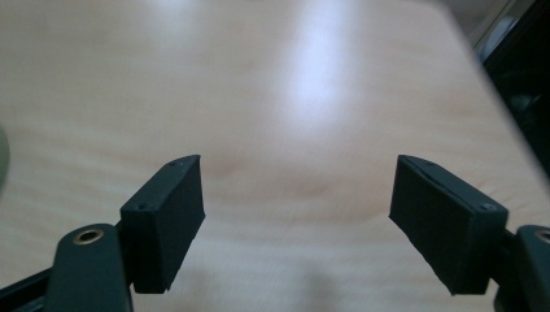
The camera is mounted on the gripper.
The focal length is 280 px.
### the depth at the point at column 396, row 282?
13.1 cm

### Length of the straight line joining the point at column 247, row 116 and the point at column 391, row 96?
12.0 cm

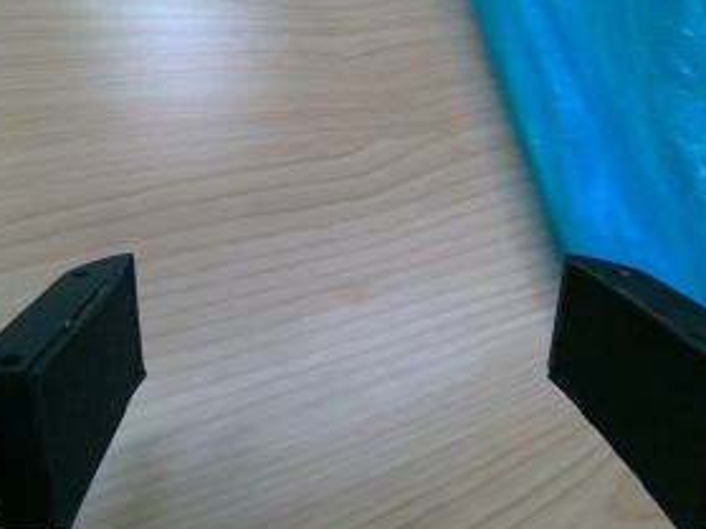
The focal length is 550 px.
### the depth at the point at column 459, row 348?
16.4 cm

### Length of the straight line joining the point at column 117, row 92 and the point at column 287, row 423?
12.9 cm

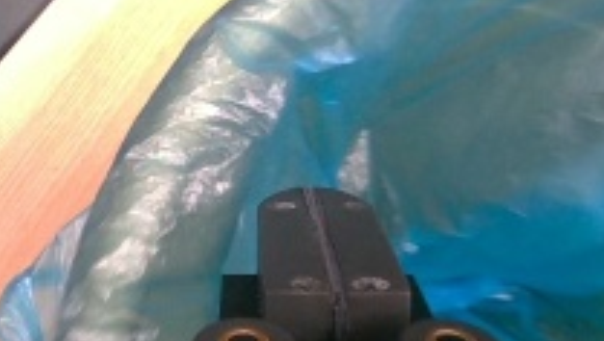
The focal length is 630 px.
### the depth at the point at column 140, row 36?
31.2 cm

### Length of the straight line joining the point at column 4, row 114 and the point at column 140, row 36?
7.6 cm

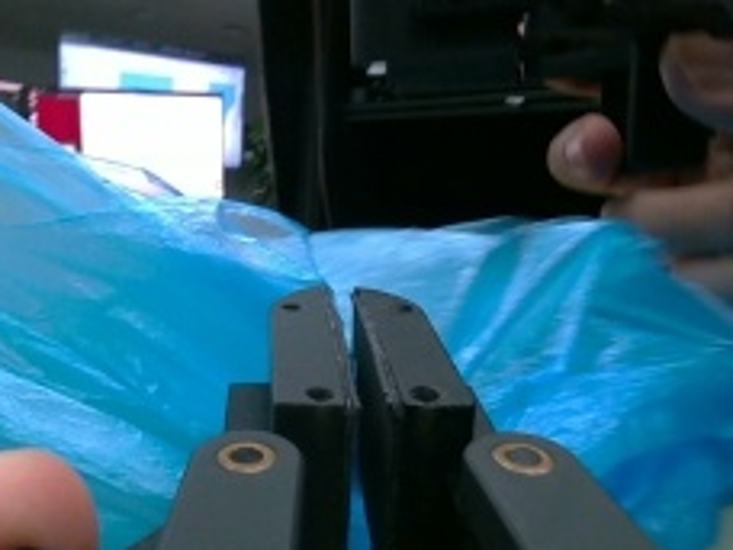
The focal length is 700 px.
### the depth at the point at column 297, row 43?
163.6 cm

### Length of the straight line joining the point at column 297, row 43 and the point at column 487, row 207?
59.0 cm

